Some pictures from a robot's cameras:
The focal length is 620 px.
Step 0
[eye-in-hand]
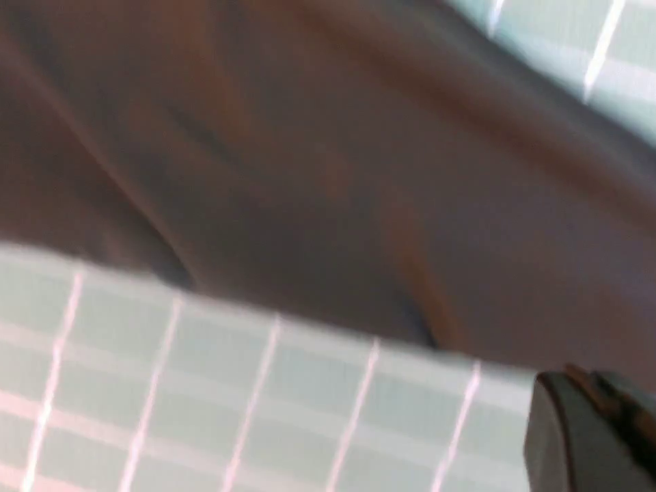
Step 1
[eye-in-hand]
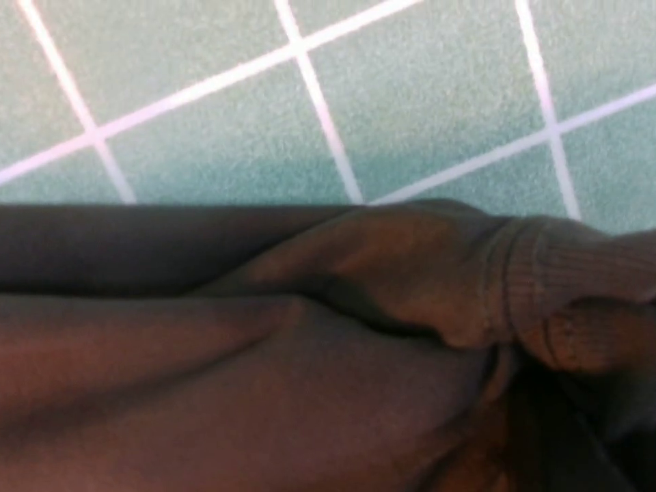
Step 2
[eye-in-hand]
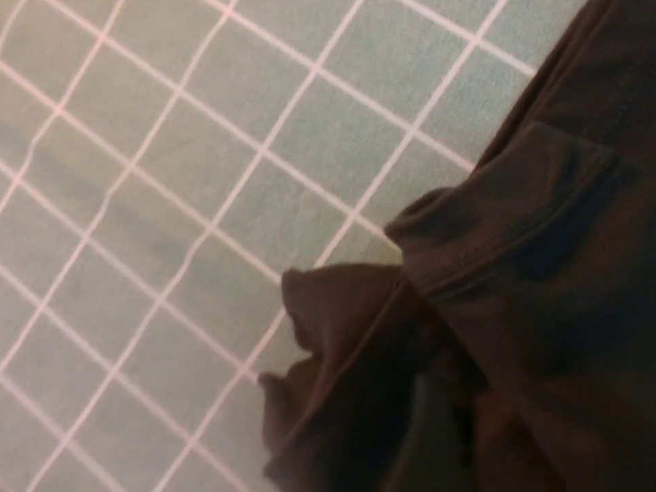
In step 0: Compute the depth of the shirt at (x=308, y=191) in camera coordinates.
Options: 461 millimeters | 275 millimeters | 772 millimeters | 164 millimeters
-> 275 millimeters
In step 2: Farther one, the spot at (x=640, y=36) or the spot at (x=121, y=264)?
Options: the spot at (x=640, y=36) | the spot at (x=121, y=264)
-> the spot at (x=121, y=264)
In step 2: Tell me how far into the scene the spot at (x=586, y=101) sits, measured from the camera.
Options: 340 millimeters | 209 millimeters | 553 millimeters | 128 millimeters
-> 209 millimeters
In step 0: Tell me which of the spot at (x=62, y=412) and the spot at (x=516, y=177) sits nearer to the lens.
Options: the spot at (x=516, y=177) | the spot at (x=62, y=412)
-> the spot at (x=516, y=177)
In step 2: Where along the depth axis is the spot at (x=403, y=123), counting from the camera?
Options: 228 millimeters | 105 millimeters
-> 228 millimeters
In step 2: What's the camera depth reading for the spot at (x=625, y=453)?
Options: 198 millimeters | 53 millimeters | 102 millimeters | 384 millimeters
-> 198 millimeters
